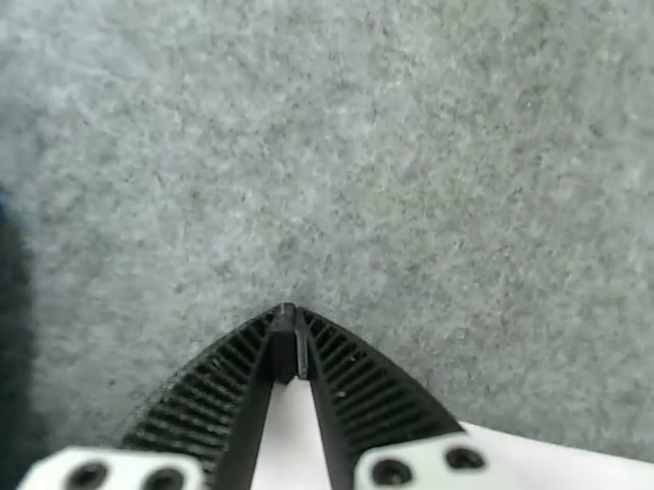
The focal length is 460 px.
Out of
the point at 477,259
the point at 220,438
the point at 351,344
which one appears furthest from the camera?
the point at 477,259

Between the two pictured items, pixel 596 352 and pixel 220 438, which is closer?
pixel 220 438

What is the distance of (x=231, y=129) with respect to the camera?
0.389ft

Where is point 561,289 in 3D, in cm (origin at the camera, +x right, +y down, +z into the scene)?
(6.8, 1.3, 12.9)

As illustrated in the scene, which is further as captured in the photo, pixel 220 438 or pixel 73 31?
pixel 73 31

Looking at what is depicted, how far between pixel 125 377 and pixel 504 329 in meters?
0.100

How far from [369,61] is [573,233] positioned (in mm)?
73

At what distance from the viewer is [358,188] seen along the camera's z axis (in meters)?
0.123

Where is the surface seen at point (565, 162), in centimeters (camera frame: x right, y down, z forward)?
(6.9, -2.1, 12.9)

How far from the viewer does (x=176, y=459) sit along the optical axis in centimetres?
7.2

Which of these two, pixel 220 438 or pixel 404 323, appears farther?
pixel 404 323

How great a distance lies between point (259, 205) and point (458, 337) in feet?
0.210

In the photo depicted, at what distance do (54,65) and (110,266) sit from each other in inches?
2.01

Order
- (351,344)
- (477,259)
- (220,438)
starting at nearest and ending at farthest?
(220,438) < (351,344) < (477,259)

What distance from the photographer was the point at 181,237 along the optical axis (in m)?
0.118

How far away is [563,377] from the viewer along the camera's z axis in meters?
0.130

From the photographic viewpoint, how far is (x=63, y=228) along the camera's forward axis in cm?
11.5

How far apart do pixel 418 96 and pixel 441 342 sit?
0.066 metres

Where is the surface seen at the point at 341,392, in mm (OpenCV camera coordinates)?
(5, 30, 92)

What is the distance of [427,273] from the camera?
125mm

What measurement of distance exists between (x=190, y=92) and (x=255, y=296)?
54mm

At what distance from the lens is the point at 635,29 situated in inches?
5.13

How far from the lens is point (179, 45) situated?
117mm
